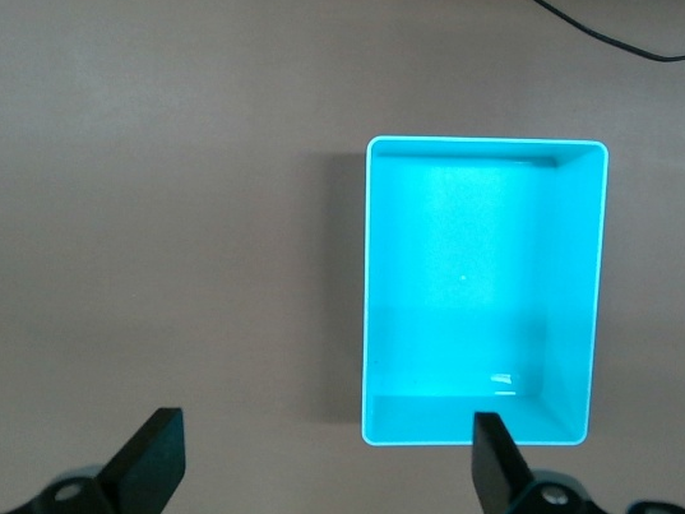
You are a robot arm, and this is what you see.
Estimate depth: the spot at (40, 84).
57.1 centimeters

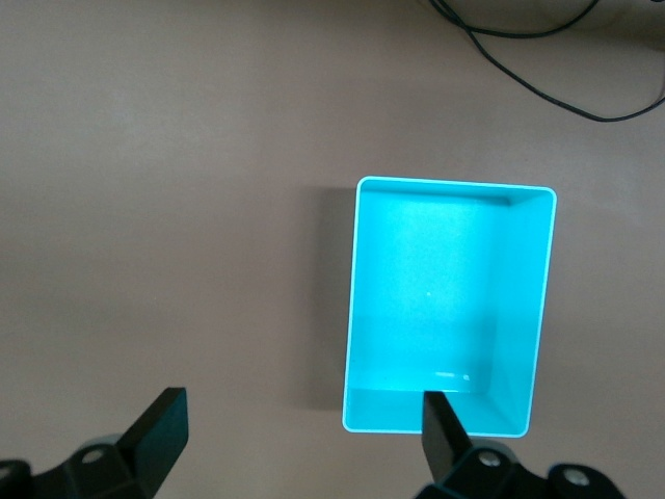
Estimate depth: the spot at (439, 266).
58.8 centimeters

